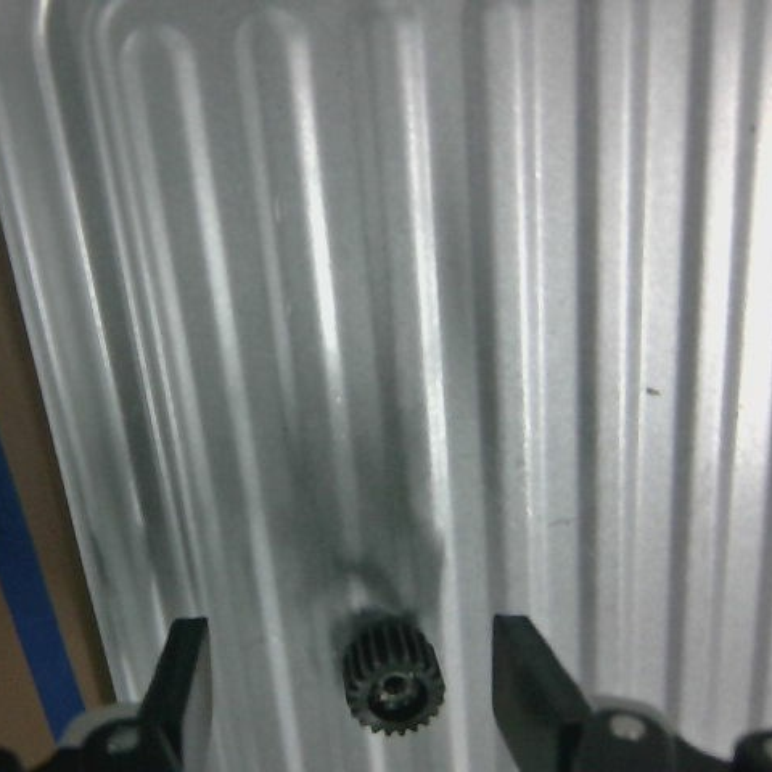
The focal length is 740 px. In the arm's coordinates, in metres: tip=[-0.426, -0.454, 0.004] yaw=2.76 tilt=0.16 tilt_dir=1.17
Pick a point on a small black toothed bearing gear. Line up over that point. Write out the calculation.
Small black toothed bearing gear: pixel (393, 674)
Where the gripper would land: (350, 655)
Error right in the image ≈ 0.009 m
Error up in the image ≈ -0.004 m
Image right, in the arm's axes = (cos(yaw), sin(yaw)) = (cos(2.76), sin(2.76)) = (-0.928, 0.372)
Image up, in the arm's axes = (-sin(yaw), cos(yaw)) = (-0.372, -0.928)
Move = error right * image right + error up * image up = 0.009 * (-0.928, 0.372) + (-0.004) * (-0.372, -0.928) = (-0.007, 0.007) m
New position = tip + move = (-0.426, -0.454) + (-0.007, 0.007) = (-0.433, -0.447) m
Distance to move = sqrt((-0.007)^2 + 0.007^2) = 0.010 m
Lined up already (within 0.02 m)? 0.010 < 0.02, so yes
